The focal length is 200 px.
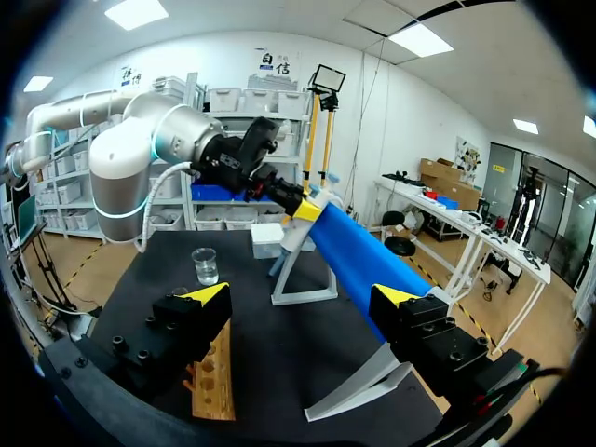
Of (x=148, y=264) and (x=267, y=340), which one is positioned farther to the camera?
(x=148, y=264)

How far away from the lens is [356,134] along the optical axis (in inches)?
93.92

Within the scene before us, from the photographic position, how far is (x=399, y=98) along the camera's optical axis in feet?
7.626

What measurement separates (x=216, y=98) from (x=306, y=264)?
65.38 inches

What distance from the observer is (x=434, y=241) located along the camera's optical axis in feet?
8.372

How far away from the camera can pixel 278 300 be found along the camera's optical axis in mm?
432

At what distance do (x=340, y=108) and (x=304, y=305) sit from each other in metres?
2.444

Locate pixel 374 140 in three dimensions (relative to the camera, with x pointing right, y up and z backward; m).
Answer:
(1.026, 1.084, -2.490)

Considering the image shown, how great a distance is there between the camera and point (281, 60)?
1.817 meters

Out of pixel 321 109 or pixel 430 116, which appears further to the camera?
pixel 430 116

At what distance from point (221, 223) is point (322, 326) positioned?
173.2 centimetres

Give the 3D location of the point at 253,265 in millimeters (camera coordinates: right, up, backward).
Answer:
(-145, -147, -567)

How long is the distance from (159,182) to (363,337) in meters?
0.465

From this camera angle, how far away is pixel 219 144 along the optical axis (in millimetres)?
241

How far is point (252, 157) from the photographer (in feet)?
0.802

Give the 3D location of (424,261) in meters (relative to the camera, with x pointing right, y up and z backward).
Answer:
(1.522, -0.550, -2.066)

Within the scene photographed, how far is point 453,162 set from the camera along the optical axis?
2.939m

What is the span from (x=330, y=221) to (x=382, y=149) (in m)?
2.730

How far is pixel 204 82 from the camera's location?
1.705 metres

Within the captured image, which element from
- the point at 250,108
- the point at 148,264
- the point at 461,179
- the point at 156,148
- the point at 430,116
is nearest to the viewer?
the point at 156,148

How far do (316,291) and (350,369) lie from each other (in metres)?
0.220

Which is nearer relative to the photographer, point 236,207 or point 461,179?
point 236,207

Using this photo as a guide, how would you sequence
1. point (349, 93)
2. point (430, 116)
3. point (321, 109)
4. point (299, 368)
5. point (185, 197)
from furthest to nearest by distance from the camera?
point (430, 116)
point (349, 93)
point (321, 109)
point (185, 197)
point (299, 368)
